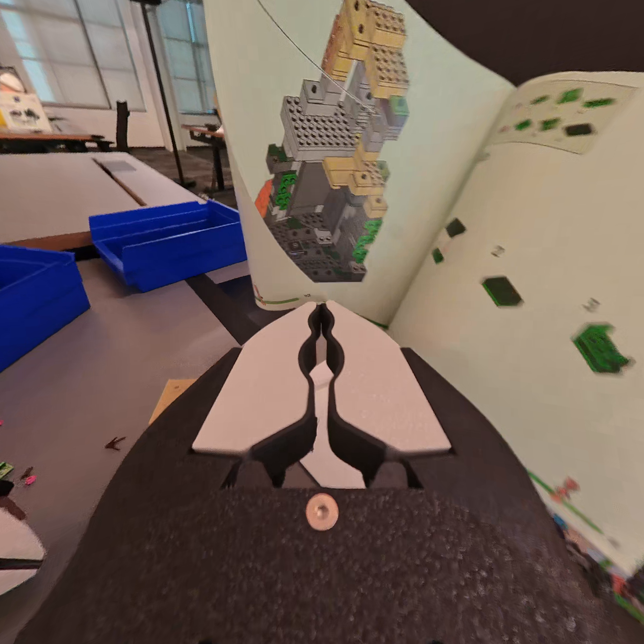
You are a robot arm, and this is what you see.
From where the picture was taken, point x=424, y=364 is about 89 mm away.
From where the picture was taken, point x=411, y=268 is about 197 mm away.
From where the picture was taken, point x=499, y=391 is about 140 mm away.
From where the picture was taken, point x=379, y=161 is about 154 mm away.
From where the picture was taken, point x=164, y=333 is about 456 mm away.
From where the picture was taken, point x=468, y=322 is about 148 mm away.
